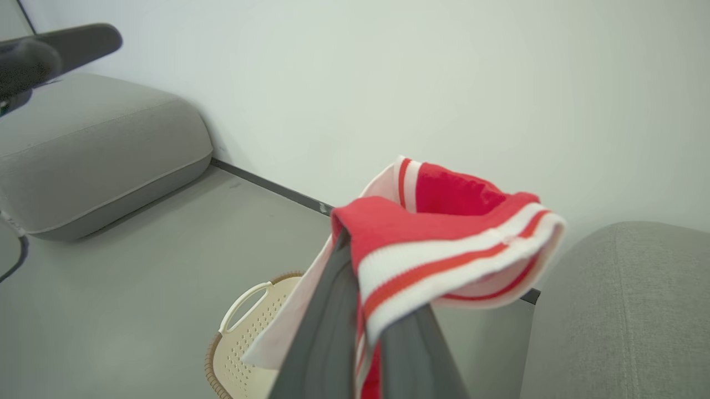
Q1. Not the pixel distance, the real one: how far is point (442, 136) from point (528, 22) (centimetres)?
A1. Roughly 20.8 cm.

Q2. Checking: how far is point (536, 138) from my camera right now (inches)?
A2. That's 17.1 in.

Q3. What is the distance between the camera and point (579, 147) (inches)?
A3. Roughly 15.8 in from the viewpoint.

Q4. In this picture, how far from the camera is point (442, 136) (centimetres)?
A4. It's about 52.2 cm away.

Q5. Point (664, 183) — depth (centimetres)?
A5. Point (664, 183) sits about 35.5 cm away.

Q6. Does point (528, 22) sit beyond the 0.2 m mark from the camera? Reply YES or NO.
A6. YES.

